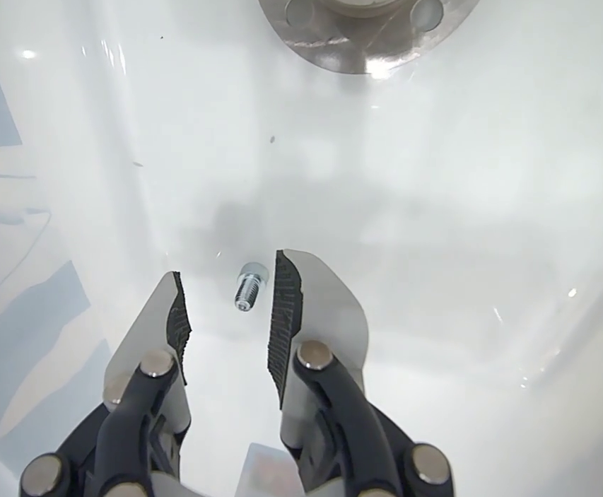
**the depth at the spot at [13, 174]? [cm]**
~13.5 centimetres

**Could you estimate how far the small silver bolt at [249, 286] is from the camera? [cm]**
~13.8 centimetres

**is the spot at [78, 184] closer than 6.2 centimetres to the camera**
no

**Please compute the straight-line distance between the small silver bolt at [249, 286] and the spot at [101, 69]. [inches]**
~3.6 inches

